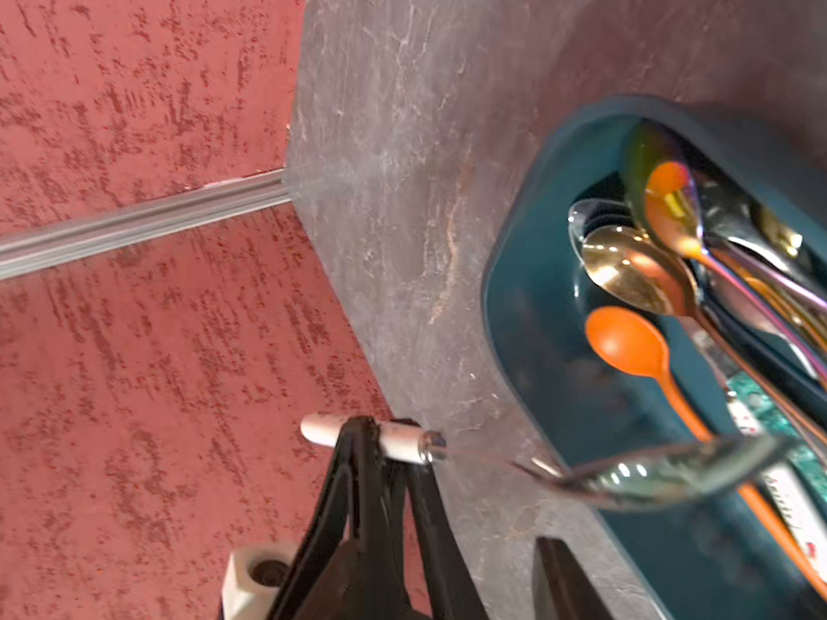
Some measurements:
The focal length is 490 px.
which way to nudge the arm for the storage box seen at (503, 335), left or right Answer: Right
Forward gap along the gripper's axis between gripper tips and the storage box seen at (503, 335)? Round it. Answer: 7in
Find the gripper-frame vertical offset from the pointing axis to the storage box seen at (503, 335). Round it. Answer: Down: 2in
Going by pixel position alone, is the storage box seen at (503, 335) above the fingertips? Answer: Yes
